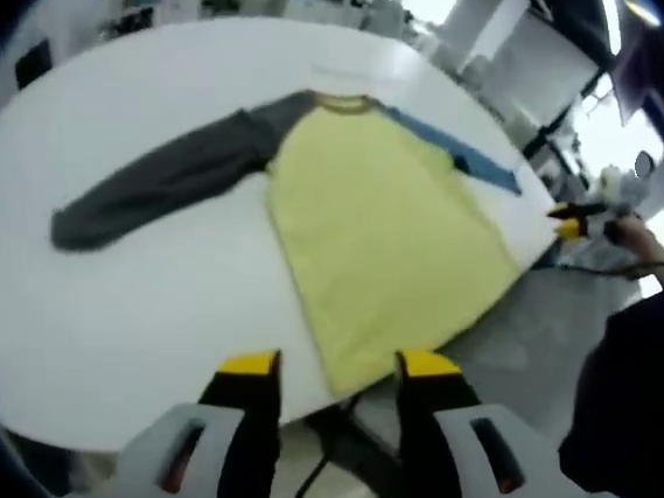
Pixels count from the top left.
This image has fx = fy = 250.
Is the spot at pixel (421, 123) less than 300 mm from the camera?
No
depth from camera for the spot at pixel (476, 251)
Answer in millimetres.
I'd estimate 335 mm.
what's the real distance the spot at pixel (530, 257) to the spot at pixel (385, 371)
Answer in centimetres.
40.8 cm
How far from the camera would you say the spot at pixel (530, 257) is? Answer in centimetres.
That's 39.0 cm.
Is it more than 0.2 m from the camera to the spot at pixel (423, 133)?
Yes
